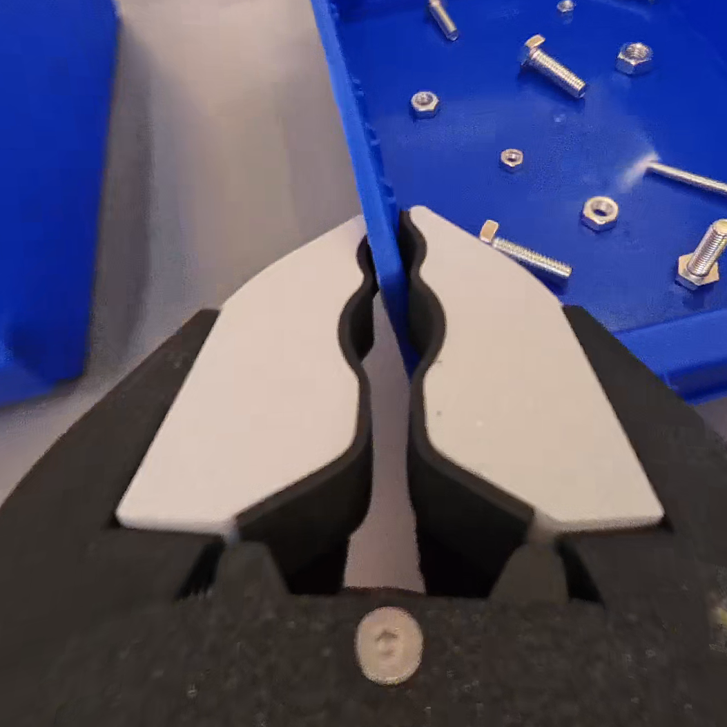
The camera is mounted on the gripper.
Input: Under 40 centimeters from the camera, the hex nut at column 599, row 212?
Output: Yes
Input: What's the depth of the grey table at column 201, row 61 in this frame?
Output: 30.8 centimeters
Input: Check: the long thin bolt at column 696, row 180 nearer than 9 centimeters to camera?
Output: No
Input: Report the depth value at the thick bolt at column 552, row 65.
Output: 24.3 centimeters
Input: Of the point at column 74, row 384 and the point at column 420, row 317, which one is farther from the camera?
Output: The point at column 74, row 384
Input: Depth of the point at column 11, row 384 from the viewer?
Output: 20.0 centimeters
